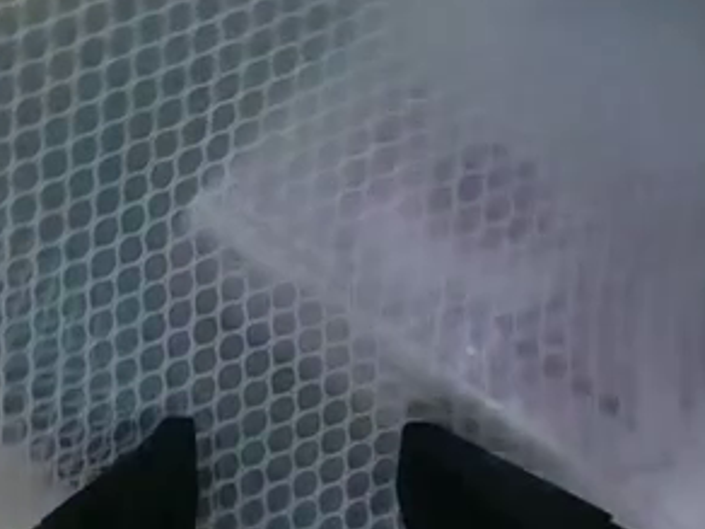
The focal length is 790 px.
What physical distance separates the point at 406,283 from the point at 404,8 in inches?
1.66

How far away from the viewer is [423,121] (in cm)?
12.3

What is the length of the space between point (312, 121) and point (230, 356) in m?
0.037

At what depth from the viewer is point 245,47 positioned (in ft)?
0.392

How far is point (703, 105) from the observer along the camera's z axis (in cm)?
12.8

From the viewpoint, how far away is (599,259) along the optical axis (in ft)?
0.403

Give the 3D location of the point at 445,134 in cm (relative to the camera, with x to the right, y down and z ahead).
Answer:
(1.3, -1.9, 12.3)

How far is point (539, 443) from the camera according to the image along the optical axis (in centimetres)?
11.4

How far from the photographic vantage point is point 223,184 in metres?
0.116

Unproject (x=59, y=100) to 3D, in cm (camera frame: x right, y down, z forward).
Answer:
(-4.3, -2.4, 11.3)

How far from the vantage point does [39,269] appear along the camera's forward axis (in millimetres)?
109

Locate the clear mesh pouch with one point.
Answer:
[380, 230]

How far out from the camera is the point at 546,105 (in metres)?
0.125
